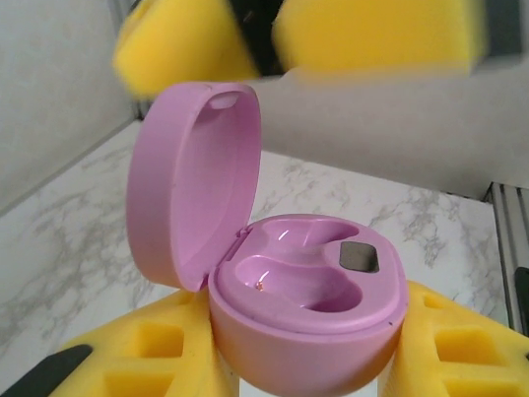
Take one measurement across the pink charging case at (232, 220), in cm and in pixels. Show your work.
Actual size ≈ 5.7 cm
Endpoints: (144, 122), (373, 377)
Size in the image = √((373 - 144)² + (377 - 122)²) = 343 px
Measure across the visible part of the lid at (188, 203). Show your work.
Actual size ≈ 3.5 cm
Endpoints: (173, 286), (210, 84)
Size in the image = √((210 - 173)² + (286 - 84)²) = 205 px
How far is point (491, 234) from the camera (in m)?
0.599
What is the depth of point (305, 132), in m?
0.764
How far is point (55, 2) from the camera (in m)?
0.581
